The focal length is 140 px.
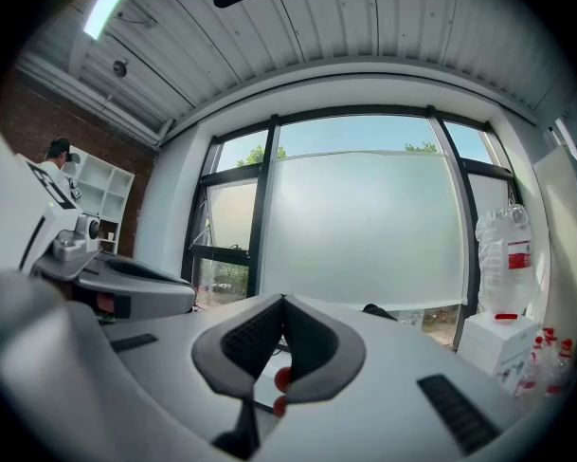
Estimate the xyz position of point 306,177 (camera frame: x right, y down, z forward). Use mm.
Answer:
(154, -452, 1166)

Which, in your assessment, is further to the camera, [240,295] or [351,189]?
[240,295]

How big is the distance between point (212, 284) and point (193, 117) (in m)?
2.094

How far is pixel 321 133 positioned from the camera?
3.994 feet

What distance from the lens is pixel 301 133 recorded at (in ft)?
4.225

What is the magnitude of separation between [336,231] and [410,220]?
56.2 cm

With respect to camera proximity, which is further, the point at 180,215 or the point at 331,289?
the point at 180,215

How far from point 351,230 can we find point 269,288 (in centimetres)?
78.1

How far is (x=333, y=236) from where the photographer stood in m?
1.018

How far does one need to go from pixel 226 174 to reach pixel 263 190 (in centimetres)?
56.6

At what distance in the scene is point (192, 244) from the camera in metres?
1.401

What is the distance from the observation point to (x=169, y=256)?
119.8 cm

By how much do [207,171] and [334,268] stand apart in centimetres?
179.6

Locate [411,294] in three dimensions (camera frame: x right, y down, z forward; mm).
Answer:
(857, 448, 774)

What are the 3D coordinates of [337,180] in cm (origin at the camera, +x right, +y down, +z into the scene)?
(39.6, -40.2, 107.7)

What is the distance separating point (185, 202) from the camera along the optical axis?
1361mm

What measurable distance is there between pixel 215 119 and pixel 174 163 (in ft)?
2.433

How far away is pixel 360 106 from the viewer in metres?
1.085

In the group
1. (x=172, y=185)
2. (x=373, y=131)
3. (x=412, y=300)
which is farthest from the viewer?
(x=172, y=185)

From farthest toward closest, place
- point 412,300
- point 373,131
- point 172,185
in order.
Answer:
point 172,185
point 373,131
point 412,300

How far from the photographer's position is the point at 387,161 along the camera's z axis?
967 millimetres

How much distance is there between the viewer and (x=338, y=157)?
1.108 m

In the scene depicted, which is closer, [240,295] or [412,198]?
[412,198]
